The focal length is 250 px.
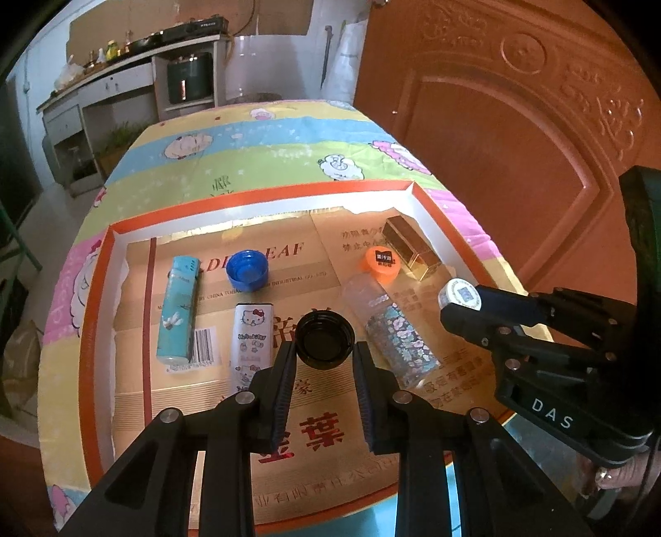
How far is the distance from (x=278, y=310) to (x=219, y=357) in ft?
0.168

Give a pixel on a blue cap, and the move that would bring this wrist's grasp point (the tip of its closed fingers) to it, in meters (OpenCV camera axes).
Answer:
(247,270), offset (-0.057, -0.043, 0.049)

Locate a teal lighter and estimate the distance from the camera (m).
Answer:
(179,310), 0.148 m

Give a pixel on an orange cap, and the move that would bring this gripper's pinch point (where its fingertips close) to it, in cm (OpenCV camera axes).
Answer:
(380, 264), offset (4.1, -4.8, 5.8)

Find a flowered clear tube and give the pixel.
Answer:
(392, 330)

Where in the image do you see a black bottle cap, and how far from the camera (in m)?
[325, 339], 0.129 m

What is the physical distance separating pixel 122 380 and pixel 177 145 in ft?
1.204

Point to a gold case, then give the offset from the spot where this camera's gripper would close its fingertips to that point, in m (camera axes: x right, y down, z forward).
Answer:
[411,248], offset (0.070, -0.063, 0.068)

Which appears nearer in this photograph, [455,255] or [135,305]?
[135,305]

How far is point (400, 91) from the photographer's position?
0.467m

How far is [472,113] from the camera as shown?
1.180 ft

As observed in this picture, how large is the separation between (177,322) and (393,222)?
0.187 metres

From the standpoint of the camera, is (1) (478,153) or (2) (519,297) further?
(1) (478,153)

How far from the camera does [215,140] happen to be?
326 millimetres

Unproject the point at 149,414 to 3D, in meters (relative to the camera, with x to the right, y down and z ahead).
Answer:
(-0.109, 0.081, 0.112)

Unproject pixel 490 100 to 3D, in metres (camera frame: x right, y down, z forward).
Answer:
(0.308, -0.343, 0.311)

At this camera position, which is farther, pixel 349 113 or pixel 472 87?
pixel 349 113

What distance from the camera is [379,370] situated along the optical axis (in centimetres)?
9.3

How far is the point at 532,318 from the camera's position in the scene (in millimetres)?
122

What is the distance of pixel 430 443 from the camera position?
53mm

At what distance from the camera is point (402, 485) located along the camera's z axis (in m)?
0.045

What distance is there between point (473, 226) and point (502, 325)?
0.201 m

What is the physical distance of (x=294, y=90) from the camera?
4.602 feet
